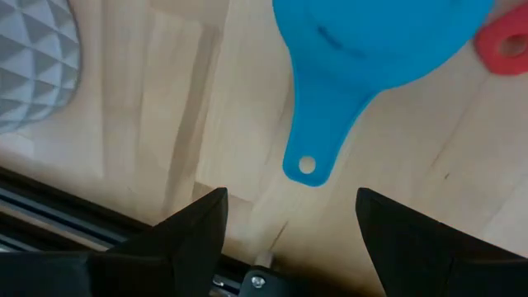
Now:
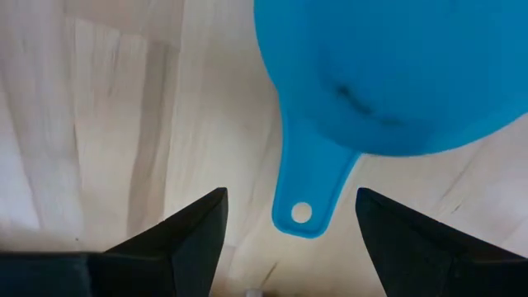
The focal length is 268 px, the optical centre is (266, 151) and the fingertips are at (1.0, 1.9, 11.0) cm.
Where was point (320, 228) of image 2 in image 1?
[323, 176]
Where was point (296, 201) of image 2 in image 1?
[303, 154]
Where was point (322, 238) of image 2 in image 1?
[325, 187]
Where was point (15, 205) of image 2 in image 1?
[90, 155]
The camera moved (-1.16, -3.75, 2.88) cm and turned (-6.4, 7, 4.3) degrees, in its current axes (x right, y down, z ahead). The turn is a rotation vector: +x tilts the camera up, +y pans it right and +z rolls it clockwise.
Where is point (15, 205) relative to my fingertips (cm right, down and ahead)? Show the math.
In image 1: (90, 155)
Lens distortion: small
Corrected for the turn = (90, 155) rotated by (6.4, -7, -4.3) degrees = (38, 140)
Shift in y = 140 − 205 = -65 px
Pixels from centre = 140 − 151 = -11 px
Depth = (focal length × move down − pixels from centre × move ahead) ÷ shift = (268 × (-3.75) − (-11) × 2.88) ÷ (-65) = (-1005 − (-31.68)) ÷ (-65) = -973.32 ÷ (-65) = 15.0 cm
Right of the camera ≈ -14.2 cm
Down from the camera ≈ 3.1 cm
Offset = (right, down, depth) − fingertips = (-14.2, 3.1, 15.0) − (1.0, 1.9, 11.0) = (-15.2, 1.2, 4.0) cm
Between the fingers? no
